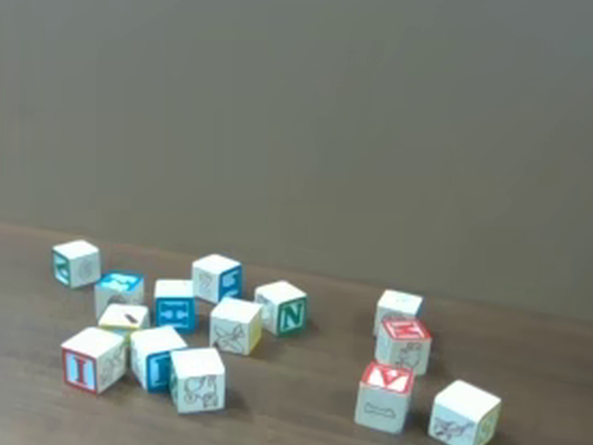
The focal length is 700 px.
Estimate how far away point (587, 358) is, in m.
0.536
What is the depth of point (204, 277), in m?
0.577
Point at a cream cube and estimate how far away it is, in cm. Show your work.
Position in the image: (465, 413)
Edges: (435, 405), (494, 430)
Size in the image = sqrt((494 - 435)^2 + (430 - 405)^2) = 64 px
True size ≈ 3.8 cm
Depth = focal length * true size / size in the image = 700 * 3.8 / 64 = 41.6 cm
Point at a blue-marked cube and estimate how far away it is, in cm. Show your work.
Position in the image: (161, 341)
Edges: (158, 328), (158, 390)
Size in the image = 390 - 328 = 62 px
True size ≈ 4.1 cm
Depth = focal length * true size / size in the image = 700 * 4.1 / 62 = 46.3 cm
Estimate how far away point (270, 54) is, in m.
0.581
